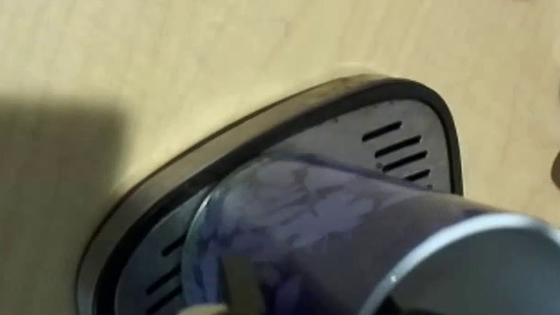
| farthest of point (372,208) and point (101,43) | point (101,43) |
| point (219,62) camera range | 231 mm |
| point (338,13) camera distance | 259 mm |
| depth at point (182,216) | 216 mm |
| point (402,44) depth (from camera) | 283 mm |
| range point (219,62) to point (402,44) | 86 mm |
